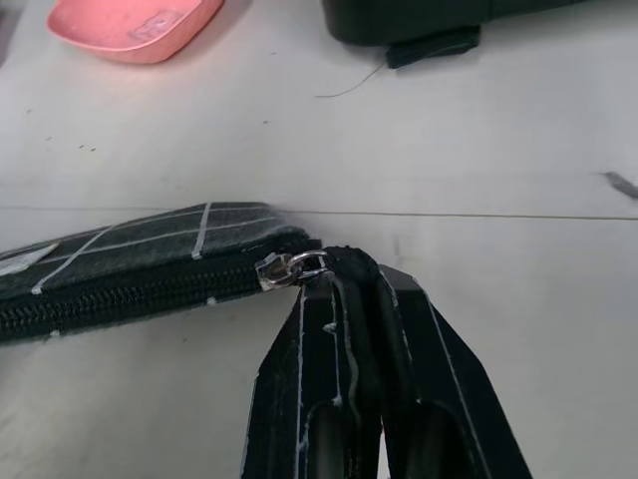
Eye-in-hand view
Depth estimate for the surface at (39, 215), please. (Unit: inches) No need to be exact.
=> 10
Depth estimate for the surface at (518, 451), please. (Unit: inches) No need to be exact.
=> 2
Depth estimate for the surface at (165, 251), please. (Unit: inches) No need to be exact.
=> 5
Depth estimate for the surface at (240, 245), please. (Unit: inches) No need to be exact.
=> 4
